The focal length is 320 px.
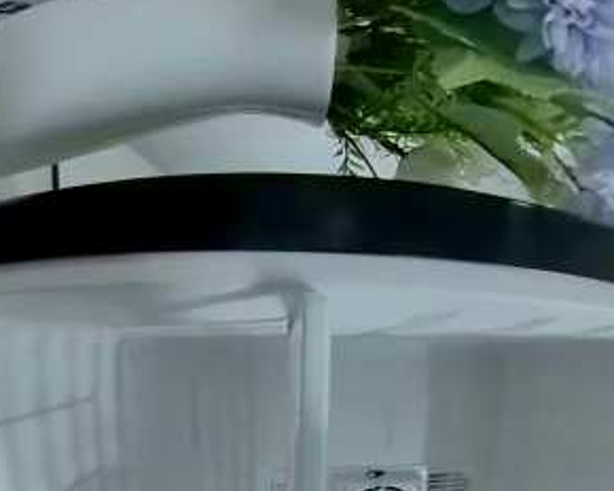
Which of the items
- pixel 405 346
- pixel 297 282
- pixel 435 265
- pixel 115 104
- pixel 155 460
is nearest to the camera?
pixel 435 265

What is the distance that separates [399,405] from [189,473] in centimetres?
19.3

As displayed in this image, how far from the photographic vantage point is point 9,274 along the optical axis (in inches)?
2.66

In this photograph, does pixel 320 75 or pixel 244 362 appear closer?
pixel 320 75

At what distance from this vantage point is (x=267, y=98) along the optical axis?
0.144m

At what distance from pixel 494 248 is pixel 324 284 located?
4.7cm

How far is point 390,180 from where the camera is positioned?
0.079 metres

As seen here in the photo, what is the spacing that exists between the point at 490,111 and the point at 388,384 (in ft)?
0.725

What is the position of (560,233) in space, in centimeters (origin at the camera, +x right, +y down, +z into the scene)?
(7.0, -0.8, 7.9)

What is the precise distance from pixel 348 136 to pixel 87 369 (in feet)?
0.708

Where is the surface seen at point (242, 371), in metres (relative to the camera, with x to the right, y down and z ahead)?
(-0.050, 0.094, 0.226)

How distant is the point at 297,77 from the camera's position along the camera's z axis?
0.441 ft

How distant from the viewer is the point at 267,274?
86 millimetres

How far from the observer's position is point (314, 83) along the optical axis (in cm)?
13.6

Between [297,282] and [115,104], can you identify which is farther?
[115,104]

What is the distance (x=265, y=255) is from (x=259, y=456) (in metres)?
0.224

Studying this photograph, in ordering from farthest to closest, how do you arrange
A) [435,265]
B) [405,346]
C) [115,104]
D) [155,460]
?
1. [405,346]
2. [155,460]
3. [115,104]
4. [435,265]

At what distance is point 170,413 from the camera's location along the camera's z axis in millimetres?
214

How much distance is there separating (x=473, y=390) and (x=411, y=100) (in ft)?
0.826

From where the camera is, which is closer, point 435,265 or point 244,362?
point 435,265

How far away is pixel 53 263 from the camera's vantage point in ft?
0.224

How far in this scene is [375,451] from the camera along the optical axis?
9.20 inches

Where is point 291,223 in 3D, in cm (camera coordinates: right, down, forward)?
(-0.4, -0.5, 7.4)
